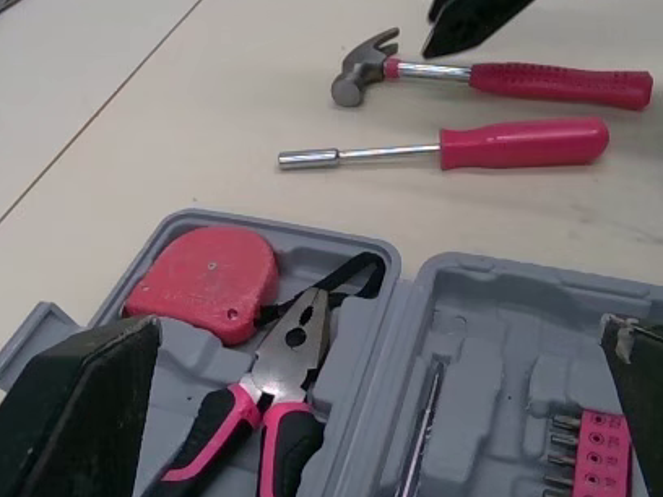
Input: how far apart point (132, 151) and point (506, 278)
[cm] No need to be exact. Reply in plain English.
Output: 24 cm or so.
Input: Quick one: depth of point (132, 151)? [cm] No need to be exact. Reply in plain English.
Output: Maybe 39 cm.
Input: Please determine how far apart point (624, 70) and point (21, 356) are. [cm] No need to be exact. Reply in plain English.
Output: They're about 37 cm apart.
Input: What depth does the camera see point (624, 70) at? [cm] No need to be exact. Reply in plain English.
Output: Approximately 39 cm.
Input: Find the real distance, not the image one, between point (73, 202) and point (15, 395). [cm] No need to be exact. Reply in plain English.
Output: Around 32 cm.
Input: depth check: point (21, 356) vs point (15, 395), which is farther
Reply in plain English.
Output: Point (21, 356) sits farther back.
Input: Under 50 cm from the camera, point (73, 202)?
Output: yep
